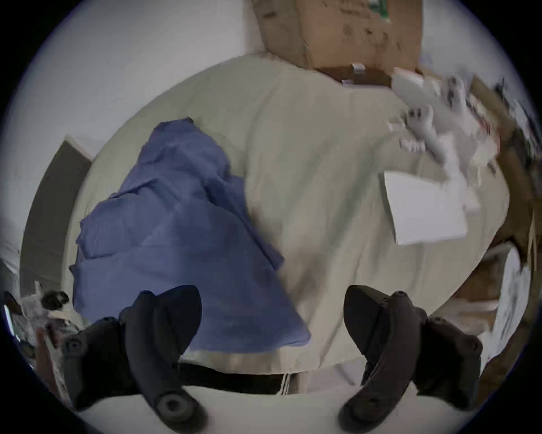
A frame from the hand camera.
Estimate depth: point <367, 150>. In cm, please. 19.3 centimetres
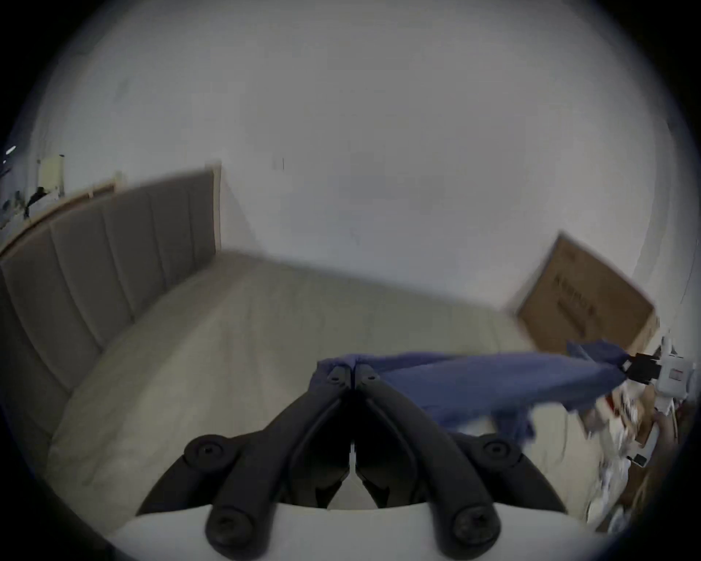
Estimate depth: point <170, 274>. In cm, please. 50.8 centimetres
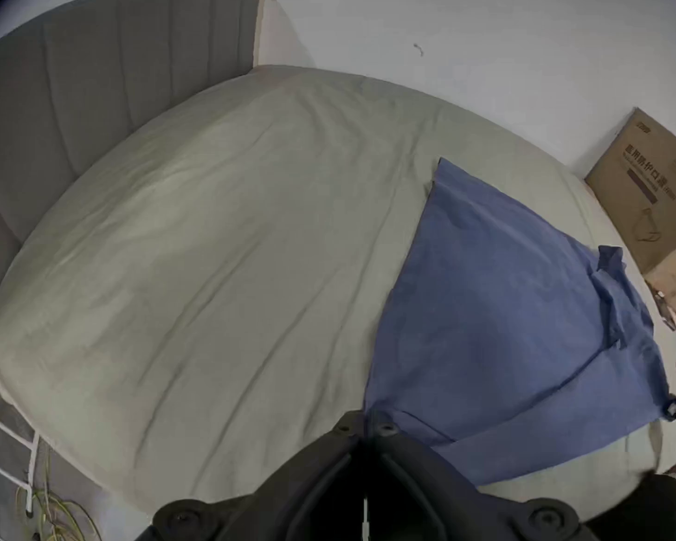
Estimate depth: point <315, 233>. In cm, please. 28.4 centimetres
